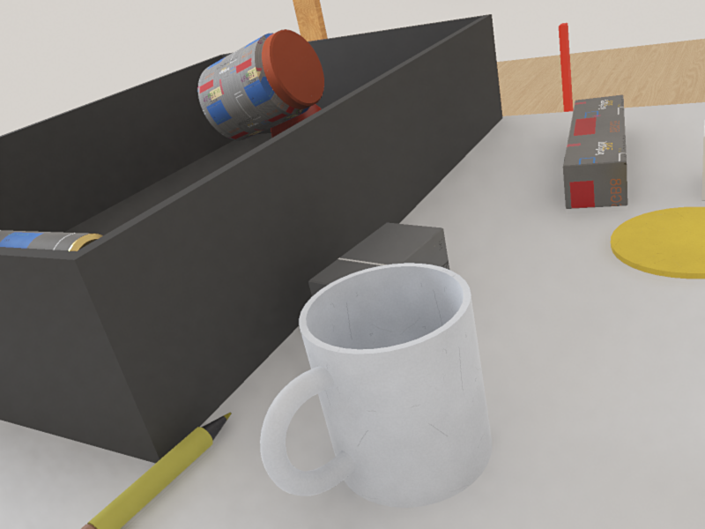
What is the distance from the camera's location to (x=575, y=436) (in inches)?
11.86

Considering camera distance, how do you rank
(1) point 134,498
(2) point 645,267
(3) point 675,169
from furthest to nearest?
(3) point 675,169
(2) point 645,267
(1) point 134,498

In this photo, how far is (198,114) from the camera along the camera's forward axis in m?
0.901

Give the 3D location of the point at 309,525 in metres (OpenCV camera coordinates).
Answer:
(-0.019, 0.113, 0.286)

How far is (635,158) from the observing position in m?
0.592

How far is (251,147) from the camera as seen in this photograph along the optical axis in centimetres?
90.4

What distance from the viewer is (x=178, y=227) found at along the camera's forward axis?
0.344m

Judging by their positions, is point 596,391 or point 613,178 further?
point 613,178

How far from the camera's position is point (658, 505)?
0.259 metres

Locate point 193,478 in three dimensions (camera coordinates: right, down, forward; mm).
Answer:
(-79, 106, 329)

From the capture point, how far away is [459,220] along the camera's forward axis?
54.7cm

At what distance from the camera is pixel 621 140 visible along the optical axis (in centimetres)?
53.3

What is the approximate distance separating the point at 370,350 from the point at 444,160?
42.4cm

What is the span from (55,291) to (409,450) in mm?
180

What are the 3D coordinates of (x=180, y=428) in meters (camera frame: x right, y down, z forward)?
(-0.092, 0.088, 0.352)

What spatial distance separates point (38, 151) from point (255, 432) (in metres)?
0.493

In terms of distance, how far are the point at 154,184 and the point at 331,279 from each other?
1.697 ft

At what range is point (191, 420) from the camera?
360 mm

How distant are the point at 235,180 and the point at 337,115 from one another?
12.2cm

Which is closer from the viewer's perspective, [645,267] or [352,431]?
[352,431]

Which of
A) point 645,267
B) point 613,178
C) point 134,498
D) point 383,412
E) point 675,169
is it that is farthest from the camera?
point 675,169

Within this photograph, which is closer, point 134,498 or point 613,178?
point 134,498

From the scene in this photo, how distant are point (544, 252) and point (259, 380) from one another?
21.8 centimetres
